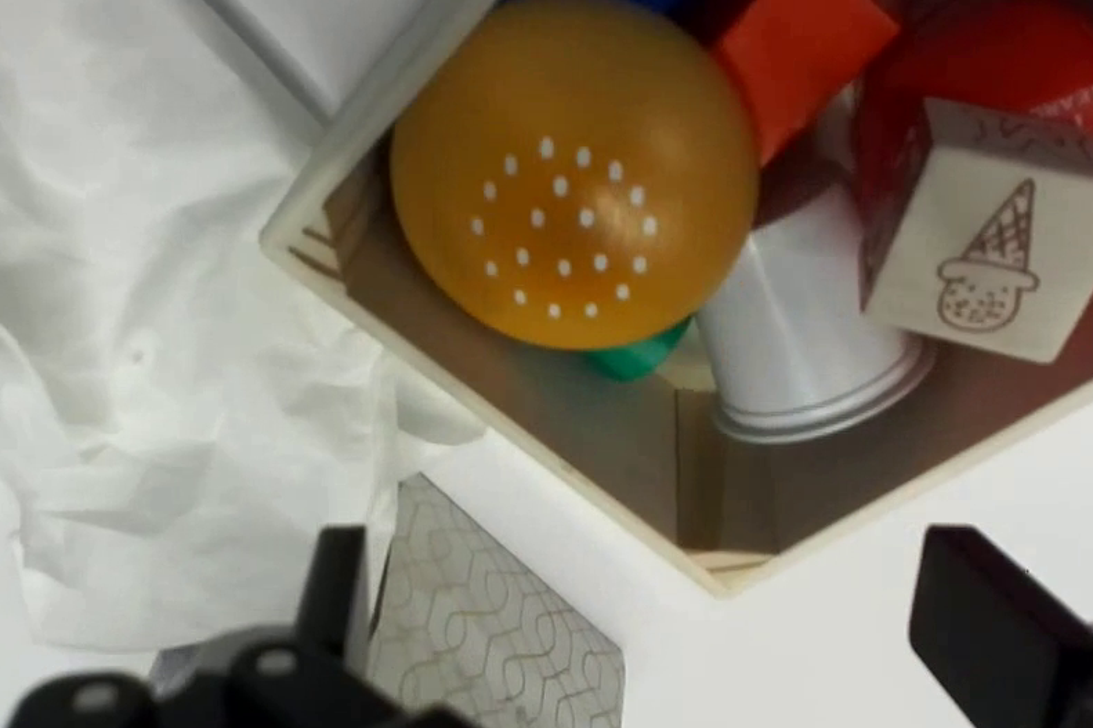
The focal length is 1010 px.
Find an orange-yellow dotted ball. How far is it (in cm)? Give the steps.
Position in the image: (575, 169)
Edge pixels: (460, 310), (698, 44)
Apparent size = sqrt((698 - 460)**2 + (310 - 44)**2) = 357 px
True size ~ 6.5 cm
Depth = focal length * true size / apparent size = 1010 * 6.5 / 357 = 18.4 cm
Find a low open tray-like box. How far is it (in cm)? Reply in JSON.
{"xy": [513, 424], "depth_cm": 21.8}
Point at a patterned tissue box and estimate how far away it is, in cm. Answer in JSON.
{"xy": [495, 623], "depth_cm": 30.5}
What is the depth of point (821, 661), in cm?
34.1
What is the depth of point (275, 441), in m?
0.253
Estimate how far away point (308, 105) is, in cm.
24.0
